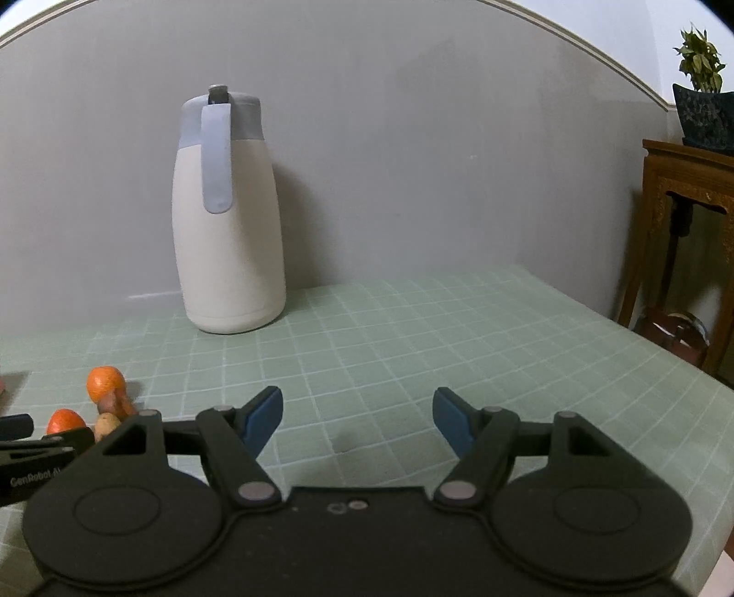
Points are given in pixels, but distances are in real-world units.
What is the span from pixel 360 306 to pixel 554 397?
10.12 inches

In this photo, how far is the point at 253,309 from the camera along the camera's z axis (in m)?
0.357

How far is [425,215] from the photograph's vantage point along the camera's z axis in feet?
1.695

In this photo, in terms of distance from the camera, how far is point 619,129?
0.573 meters

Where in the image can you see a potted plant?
[705,115]

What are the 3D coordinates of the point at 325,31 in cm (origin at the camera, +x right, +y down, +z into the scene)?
(-5.1, -40.5, 36.2)

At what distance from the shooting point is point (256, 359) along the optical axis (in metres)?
0.317

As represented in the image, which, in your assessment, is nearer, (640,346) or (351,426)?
(351,426)

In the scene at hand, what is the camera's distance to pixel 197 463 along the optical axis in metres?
0.186

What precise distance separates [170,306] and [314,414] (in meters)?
0.318

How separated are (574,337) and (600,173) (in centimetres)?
53.4

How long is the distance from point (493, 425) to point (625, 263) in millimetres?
996

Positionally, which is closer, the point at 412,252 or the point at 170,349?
the point at 170,349

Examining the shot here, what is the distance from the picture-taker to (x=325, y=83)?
0.396 meters

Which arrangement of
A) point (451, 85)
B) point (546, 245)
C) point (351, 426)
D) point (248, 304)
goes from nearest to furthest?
point (351, 426) → point (248, 304) → point (451, 85) → point (546, 245)

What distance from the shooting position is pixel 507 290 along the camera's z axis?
0.483 metres

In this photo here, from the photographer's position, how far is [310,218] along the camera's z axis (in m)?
0.467

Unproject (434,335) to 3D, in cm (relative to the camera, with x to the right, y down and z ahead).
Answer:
(8.0, 2.4, 36.2)
